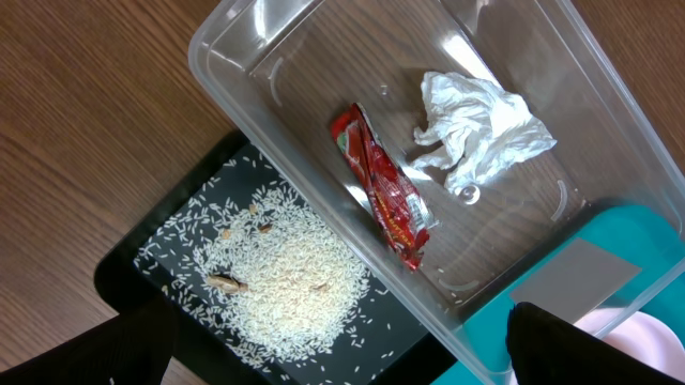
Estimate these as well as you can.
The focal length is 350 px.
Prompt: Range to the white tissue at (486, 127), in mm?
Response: 245mm from the camera.

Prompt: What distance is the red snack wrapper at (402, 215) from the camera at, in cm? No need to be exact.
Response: It's 28cm away.

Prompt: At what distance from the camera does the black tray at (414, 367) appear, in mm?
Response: It's 331mm away.

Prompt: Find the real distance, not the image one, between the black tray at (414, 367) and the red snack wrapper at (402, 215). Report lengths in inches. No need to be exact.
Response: My estimate is 6in.

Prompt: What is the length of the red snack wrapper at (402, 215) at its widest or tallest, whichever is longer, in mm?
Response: 129mm end to end.

